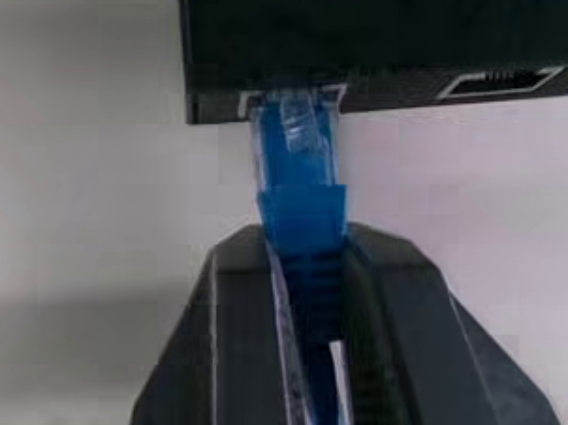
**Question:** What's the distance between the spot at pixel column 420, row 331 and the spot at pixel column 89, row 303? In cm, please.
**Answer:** 5.6 cm

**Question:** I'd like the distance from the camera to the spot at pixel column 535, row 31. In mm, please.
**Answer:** 86 mm

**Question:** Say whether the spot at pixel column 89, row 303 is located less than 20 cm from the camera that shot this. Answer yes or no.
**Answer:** Yes

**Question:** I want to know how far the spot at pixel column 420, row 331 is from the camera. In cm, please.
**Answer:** 7.2 cm

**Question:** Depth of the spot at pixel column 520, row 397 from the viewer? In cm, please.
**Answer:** 6.8 cm

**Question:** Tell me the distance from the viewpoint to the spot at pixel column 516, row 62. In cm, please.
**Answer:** 8.6 cm

